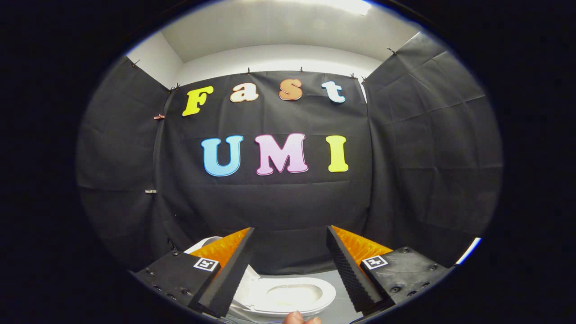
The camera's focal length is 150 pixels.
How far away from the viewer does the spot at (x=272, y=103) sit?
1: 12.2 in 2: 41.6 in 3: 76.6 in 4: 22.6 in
2: 41.6 in
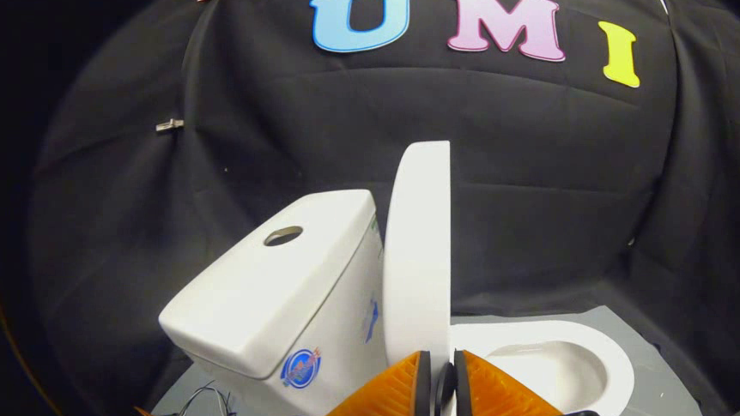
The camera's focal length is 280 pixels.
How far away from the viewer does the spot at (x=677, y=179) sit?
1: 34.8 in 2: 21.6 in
2: 21.6 in
